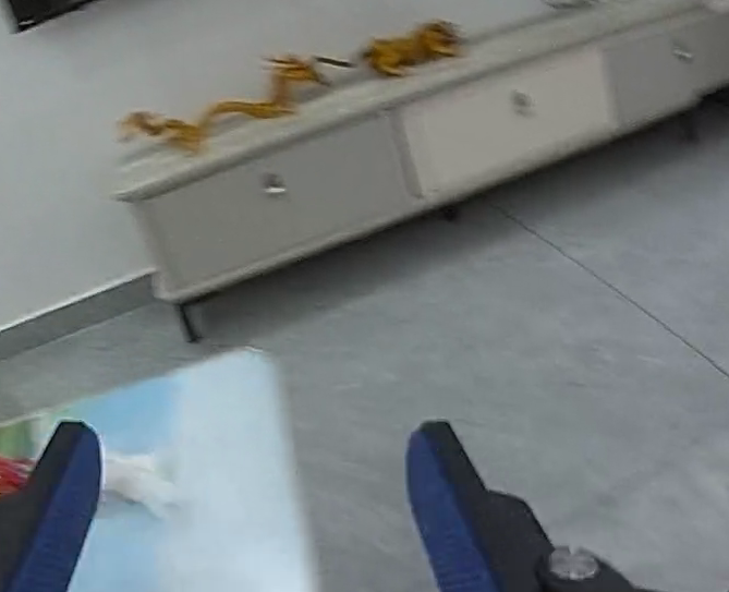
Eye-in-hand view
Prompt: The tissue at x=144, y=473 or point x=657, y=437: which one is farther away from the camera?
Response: The more distant is point x=657, y=437.

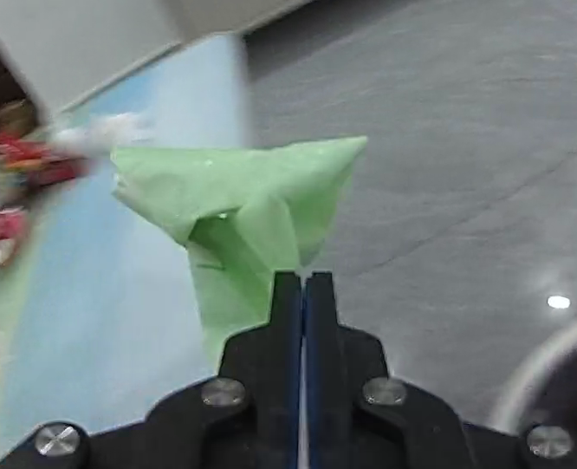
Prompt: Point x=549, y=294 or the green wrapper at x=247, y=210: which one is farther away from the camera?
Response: The more distant is point x=549, y=294.

